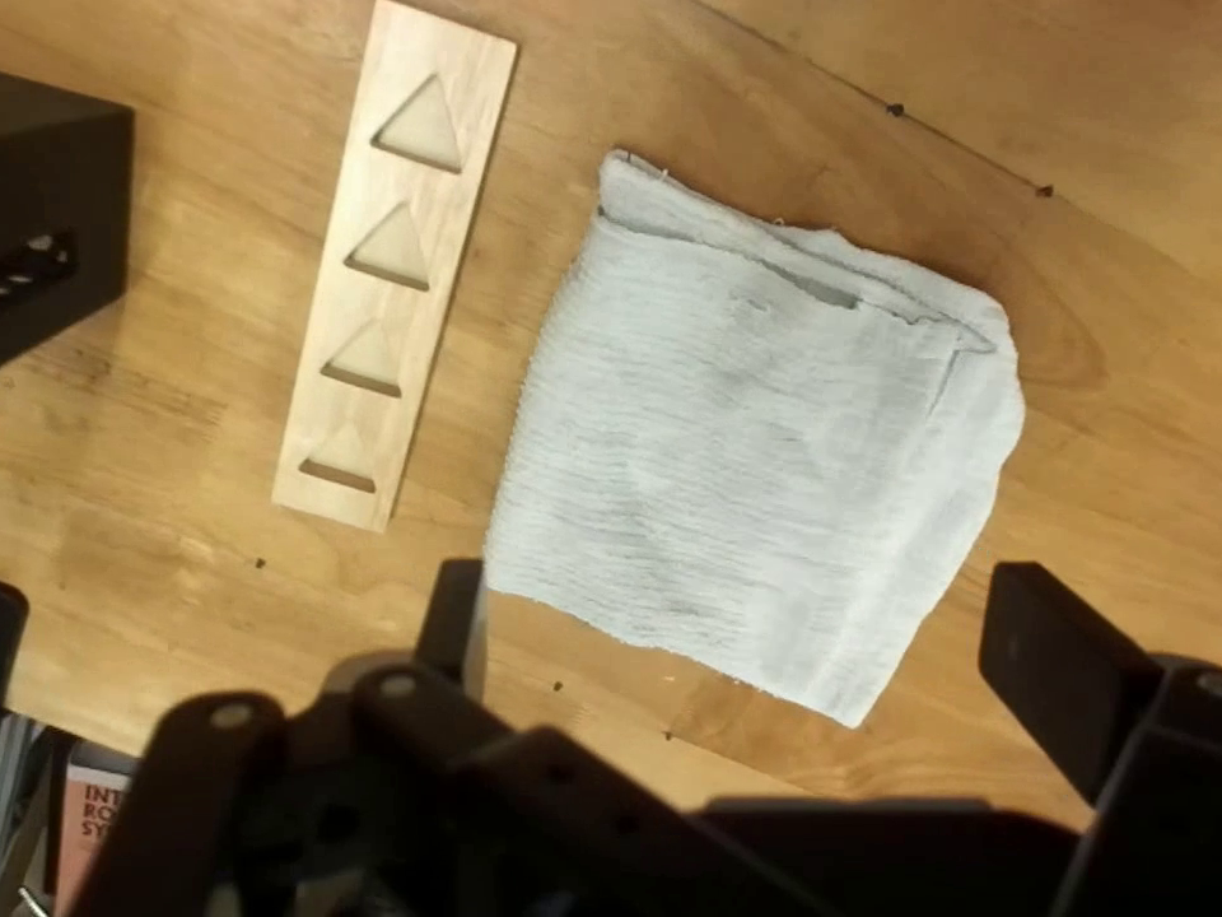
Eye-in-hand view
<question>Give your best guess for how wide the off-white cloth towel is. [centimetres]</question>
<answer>21.7cm.</answer>
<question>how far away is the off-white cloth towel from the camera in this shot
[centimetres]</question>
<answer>40.6cm.</answer>
